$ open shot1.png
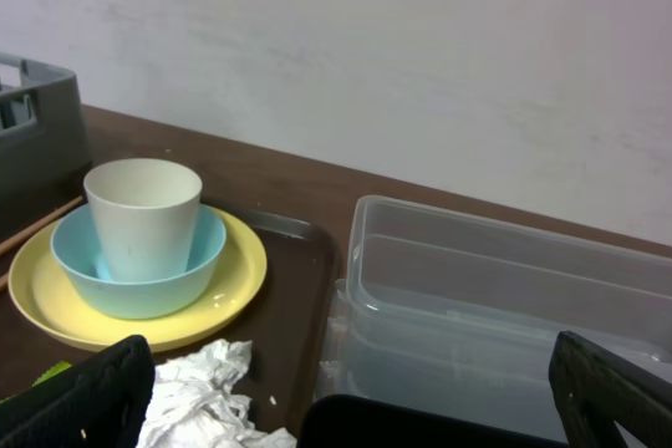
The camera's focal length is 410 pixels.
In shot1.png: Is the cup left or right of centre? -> Left.
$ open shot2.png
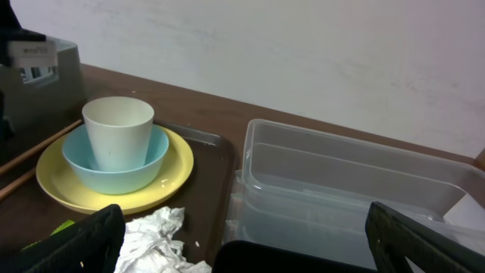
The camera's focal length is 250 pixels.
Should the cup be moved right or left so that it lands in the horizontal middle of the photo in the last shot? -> Right.
